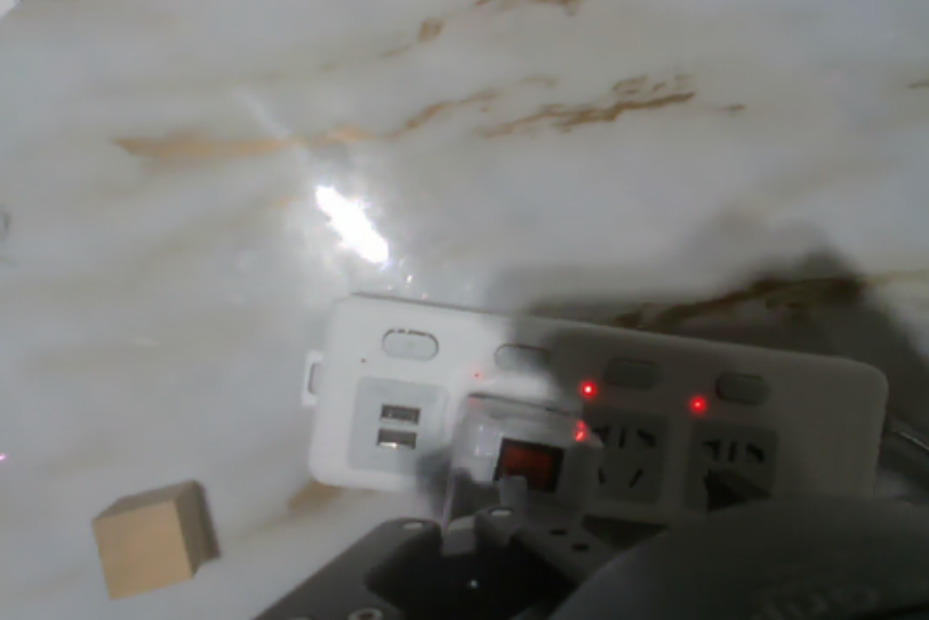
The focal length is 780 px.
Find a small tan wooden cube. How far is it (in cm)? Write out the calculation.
Location: (152, 532)
Opposite edges: (143, 494), (166, 583)
Apparent size = sqrt((166 - 143)^2 + (583 - 494)^2) = 92 px
Actual size: about 3.4 cm
Depth = focal length * actual size / apparent size = 780 * 3.4 / 92 = 28.8 cm
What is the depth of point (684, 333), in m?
0.327
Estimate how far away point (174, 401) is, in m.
0.312
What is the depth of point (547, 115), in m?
0.320
